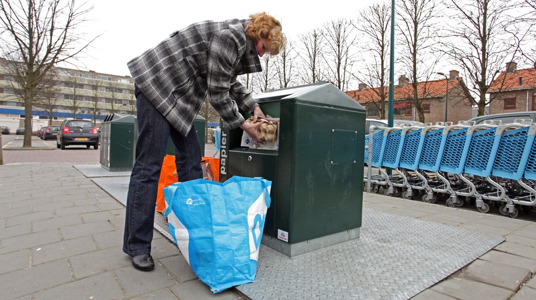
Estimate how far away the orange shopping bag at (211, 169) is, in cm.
329.7
